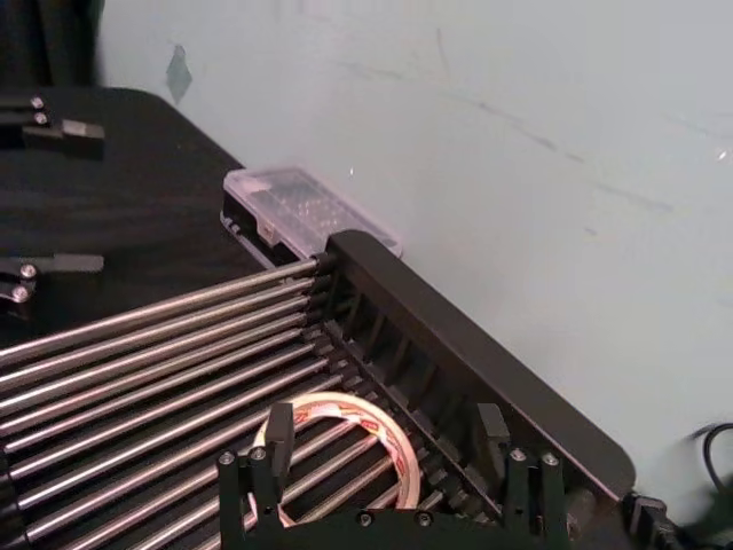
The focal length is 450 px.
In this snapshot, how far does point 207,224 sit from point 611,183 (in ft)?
1.126

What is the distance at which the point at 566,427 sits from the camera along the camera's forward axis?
21.9 centimetres

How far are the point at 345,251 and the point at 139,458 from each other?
0.542 ft

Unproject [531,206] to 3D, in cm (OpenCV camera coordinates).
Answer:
(11.0, -5.1, 30.5)

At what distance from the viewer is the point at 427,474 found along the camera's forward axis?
266 millimetres

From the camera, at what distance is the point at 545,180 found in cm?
29.3

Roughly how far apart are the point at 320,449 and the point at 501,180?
215 millimetres

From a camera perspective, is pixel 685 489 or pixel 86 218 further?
pixel 86 218

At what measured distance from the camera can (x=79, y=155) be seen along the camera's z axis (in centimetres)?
23.3

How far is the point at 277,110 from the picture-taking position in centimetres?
47.9

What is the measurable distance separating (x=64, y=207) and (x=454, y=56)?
35.5 centimetres

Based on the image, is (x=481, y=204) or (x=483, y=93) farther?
(x=481, y=204)

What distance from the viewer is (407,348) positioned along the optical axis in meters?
0.277

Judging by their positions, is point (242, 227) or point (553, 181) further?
point (242, 227)

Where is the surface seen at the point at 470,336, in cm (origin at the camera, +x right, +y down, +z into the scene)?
(5.7, 3.1, 25.6)

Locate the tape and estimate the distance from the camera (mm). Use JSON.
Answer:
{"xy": [345, 407], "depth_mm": 277}

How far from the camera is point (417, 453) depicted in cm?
27.6

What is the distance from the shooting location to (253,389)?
11.09 inches
